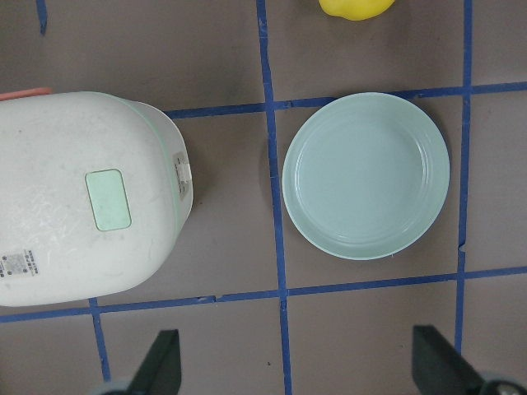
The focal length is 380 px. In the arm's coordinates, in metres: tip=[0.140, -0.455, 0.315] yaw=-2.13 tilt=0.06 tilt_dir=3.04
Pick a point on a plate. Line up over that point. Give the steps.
Plate: at (366, 174)
Going straight down, the gripper lands at: (268, 206)
Offset right in the picture ≈ 0.120 m
Offset up in the picture ≈ 0.038 m
Picture right, in the arm's axes = (cos(yaw), sin(yaw)) = (cos(-2.13), sin(-2.13)) = (-0.531, -0.848)
Picture up, in the arm's axes = (-sin(yaw), cos(yaw)) = (0.848, -0.531)
Move = offset right × picture right + offset up × picture up = 0.120 × (-0.531, -0.848) + 0.038 × (0.848, -0.531) = (-0.031, -0.122) m
Target = tip + move = (0.140, -0.455) + (-0.031, -0.122) = (0.109, -0.577) m
Distance to move = √((-0.031)² + (-0.122)²) = 0.126 m
Already lined up (within 0.02 m)? 0.126 ≥ 0.02, so no
